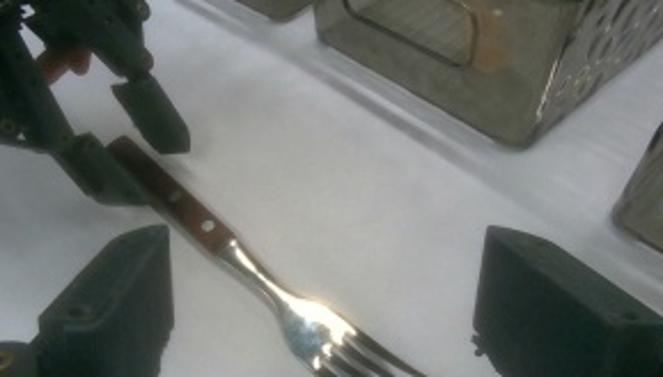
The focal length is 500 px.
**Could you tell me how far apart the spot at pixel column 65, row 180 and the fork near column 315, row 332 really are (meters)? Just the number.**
0.165

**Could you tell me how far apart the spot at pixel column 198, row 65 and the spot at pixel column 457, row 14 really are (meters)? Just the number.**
0.158

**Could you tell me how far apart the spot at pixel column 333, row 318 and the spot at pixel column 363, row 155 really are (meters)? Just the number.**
0.091

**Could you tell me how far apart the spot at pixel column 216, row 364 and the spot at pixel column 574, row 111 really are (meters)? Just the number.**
0.210

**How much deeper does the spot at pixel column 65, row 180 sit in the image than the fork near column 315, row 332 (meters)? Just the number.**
0.066

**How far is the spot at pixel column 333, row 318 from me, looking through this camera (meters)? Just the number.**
0.196

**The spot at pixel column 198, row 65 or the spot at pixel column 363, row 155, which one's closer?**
spot at pixel column 363, row 155

